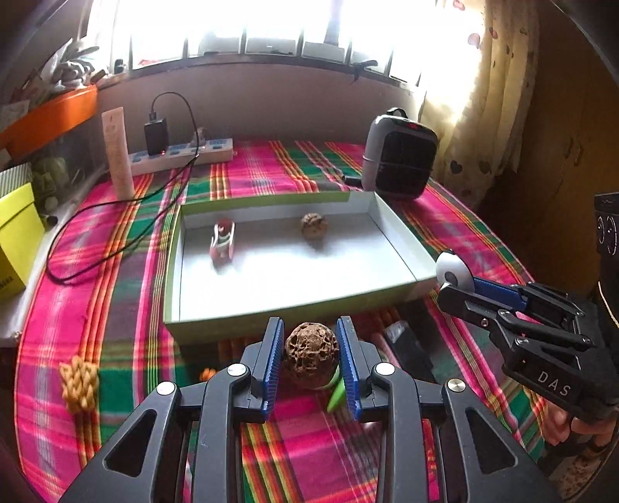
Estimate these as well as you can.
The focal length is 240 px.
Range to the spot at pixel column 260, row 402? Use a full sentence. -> The estimated depth of the spot at pixel column 260, row 402 from the camera is 66mm.
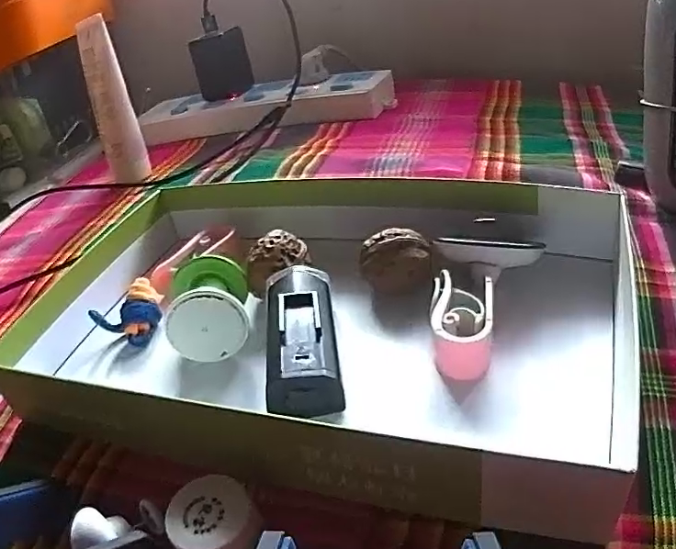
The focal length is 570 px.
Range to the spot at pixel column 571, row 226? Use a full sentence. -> The estimated depth of the spot at pixel column 571, row 226 from the camera is 235mm.
